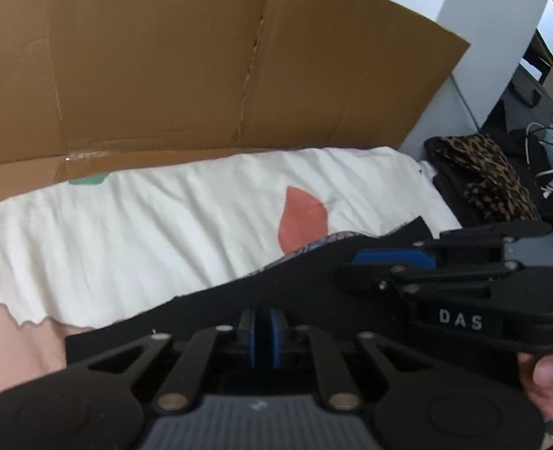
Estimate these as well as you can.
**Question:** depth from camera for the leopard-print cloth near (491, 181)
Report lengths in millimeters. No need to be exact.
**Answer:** 279

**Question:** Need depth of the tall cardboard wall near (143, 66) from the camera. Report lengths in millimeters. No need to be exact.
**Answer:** 210

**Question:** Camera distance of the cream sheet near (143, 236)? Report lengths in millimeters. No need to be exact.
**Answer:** 218

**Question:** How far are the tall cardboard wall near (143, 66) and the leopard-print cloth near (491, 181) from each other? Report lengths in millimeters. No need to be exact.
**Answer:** 393

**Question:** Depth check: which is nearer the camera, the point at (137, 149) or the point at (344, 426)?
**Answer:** point at (344, 426)

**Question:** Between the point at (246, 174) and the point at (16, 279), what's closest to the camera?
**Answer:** point at (16, 279)

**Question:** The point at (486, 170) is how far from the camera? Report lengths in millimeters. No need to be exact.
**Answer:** 299

